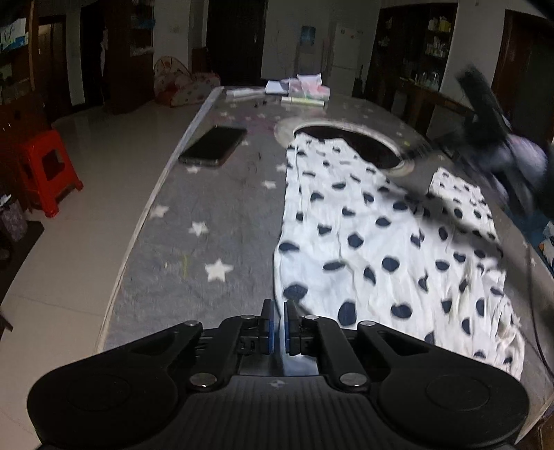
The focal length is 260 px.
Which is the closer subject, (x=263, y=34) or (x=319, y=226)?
(x=319, y=226)

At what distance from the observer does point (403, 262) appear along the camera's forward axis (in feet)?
0.818

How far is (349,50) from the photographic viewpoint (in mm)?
3325

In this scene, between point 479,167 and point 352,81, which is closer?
point 479,167

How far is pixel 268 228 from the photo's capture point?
0.286m

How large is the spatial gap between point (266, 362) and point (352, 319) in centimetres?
7.5

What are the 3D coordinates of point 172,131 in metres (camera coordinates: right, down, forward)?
(-1.032, -1.097, 2.186)

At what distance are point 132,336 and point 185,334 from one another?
0.131 meters

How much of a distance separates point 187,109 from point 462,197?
323.2 centimetres

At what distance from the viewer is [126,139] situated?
205.6cm

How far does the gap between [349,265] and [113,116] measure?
3.795m

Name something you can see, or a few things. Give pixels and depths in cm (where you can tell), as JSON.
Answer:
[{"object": "red stool", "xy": [45, 170]}, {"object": "grey star-print table", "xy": [208, 260], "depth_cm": 24.5}, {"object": "black phone", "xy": [215, 145], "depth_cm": 42.0}]

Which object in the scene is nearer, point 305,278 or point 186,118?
point 305,278

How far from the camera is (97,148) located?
1931 millimetres

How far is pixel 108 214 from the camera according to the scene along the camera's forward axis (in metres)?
1.270

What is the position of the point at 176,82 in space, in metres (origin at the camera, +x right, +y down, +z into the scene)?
(-1.462, -2.318, 2.955)

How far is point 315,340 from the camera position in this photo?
0.097m

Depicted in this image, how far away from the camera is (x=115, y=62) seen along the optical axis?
2.276 metres
